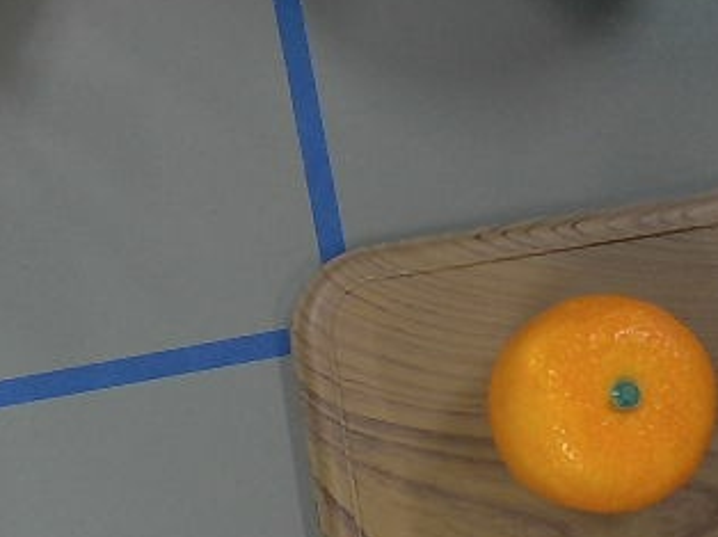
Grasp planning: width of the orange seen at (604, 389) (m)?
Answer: ~0.070 m
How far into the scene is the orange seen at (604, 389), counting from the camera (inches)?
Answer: ~13.0 in
